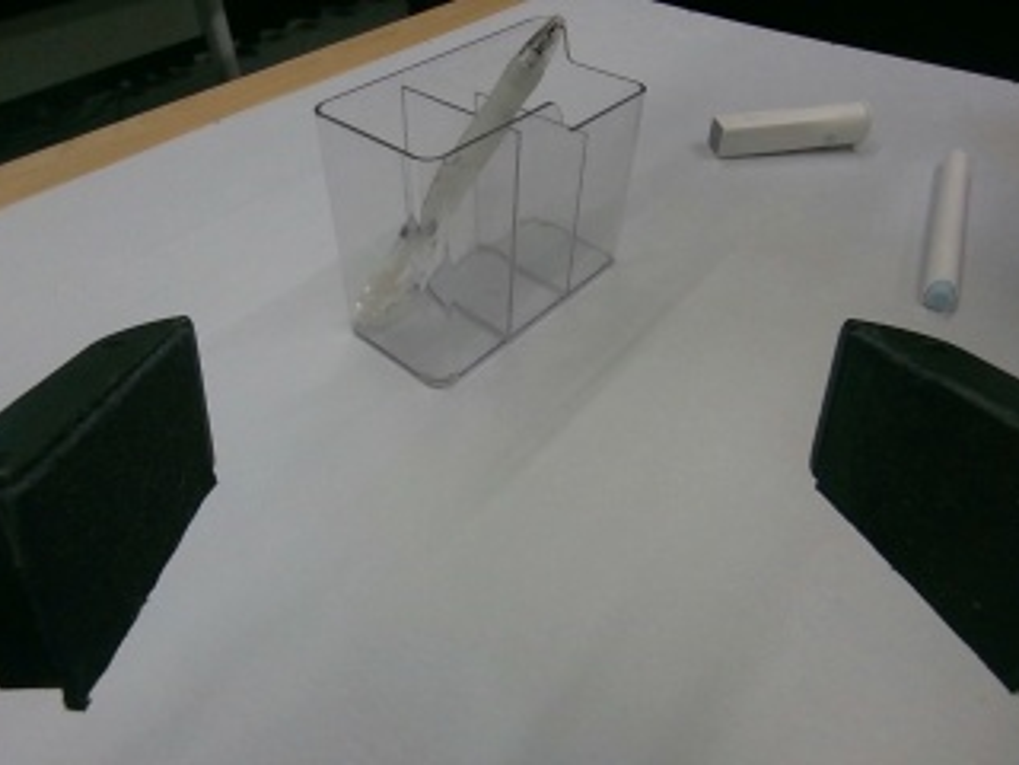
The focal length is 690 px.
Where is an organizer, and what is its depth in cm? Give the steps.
Pixel: (523, 243)
Endpoints: (340, 260), (636, 143)
Apparent span = √((636 − 340)² + (260 − 143)²) = 318 px
True span ≈ 13.6 cm
Depth = focal length × true span ÷ apparent span = 690 × 13.6 ÷ 318 = 29.5 cm
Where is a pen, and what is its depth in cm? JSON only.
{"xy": [402, 278], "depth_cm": 25.9}
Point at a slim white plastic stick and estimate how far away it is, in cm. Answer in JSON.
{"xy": [940, 275], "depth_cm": 31.4}
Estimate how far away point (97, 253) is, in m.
0.360
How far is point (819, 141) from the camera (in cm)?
41.2
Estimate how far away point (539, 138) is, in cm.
24.6
